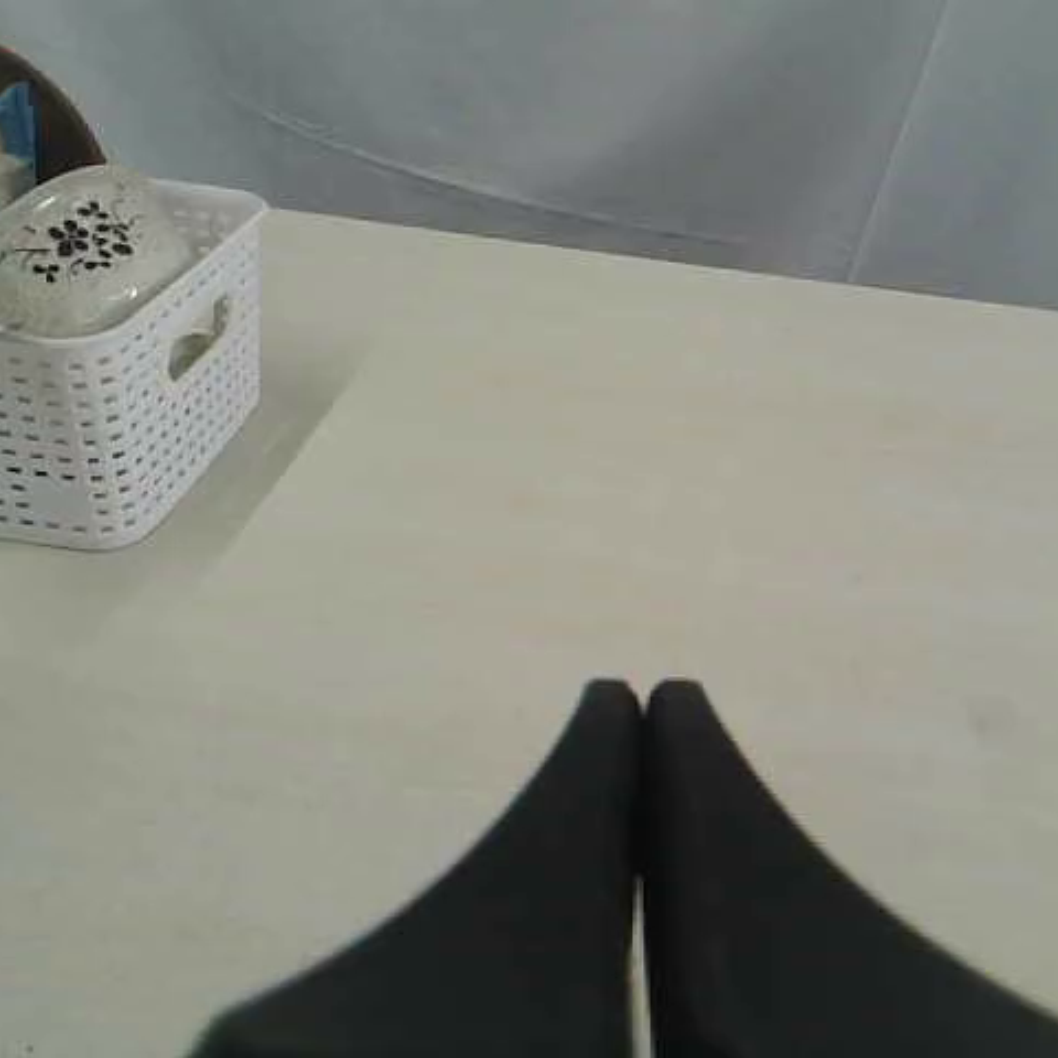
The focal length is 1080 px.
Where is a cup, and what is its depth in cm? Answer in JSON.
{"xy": [89, 243], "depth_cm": 38.0}
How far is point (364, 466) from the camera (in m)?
0.460
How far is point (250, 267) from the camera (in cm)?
45.3
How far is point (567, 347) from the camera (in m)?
0.562
